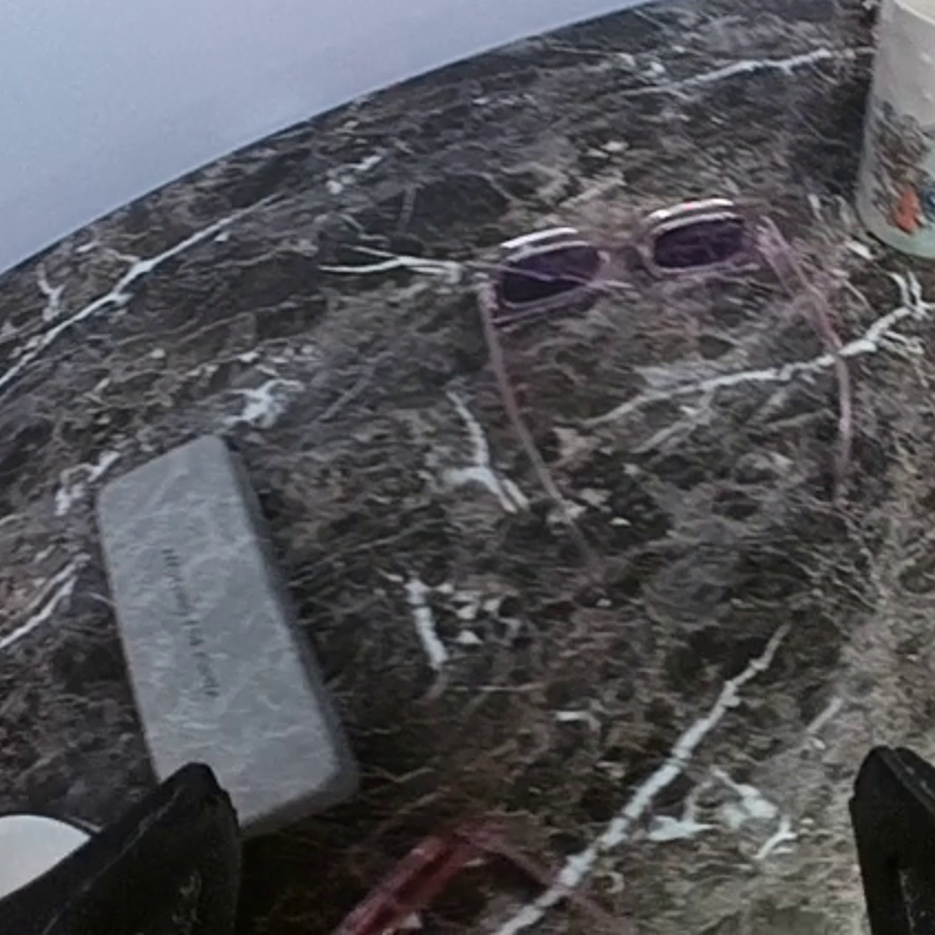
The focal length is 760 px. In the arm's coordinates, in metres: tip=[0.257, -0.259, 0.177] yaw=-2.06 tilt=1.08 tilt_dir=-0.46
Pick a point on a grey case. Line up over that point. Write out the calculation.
Grey case: at (228, 686)
Spot straight below the gripper: (575, 872)
Gap right in the picture ≈ -0.116 m
Gap up in the picture ≈ 0.057 m
Picture right, in the arm's axes = (cos(yaw), sin(yaw)) = (cos(-2.06), sin(-2.06)) = (-0.470, -0.883)
Picture up, in the arm's axes = (-sin(yaw), cos(yaw)) = (0.883, -0.470)
Move = gap right × picture right + gap up × picture up = -0.116 × (-0.470, -0.883) + 0.057 × (0.883, -0.470) = (0.105, 0.076) m
Target = tip + move = (0.257, -0.259) + (0.105, 0.076) = (0.362, -0.183) m
Distance to move = √(0.105² + 0.076²) = 0.130 m
Lined up to begin with (within 0.02 m)? 0.130 ≥ 0.02, so no
